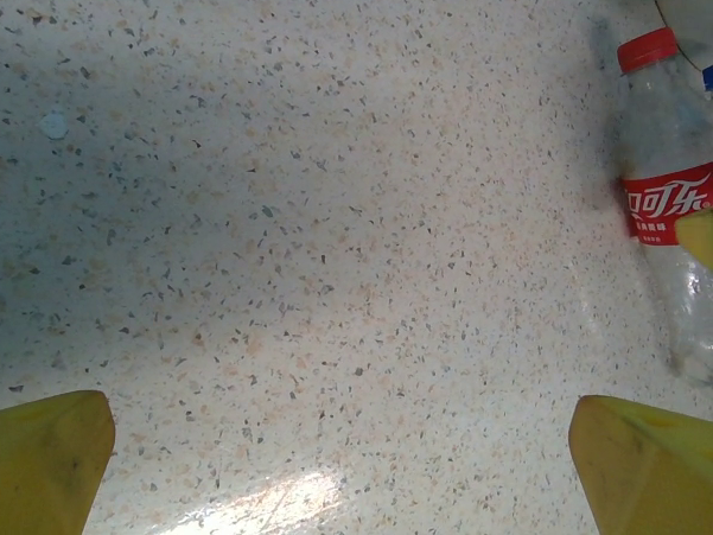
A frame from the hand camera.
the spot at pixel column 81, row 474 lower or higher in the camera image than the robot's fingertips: lower
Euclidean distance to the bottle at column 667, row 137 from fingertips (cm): 29.4
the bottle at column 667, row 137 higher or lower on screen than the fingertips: higher
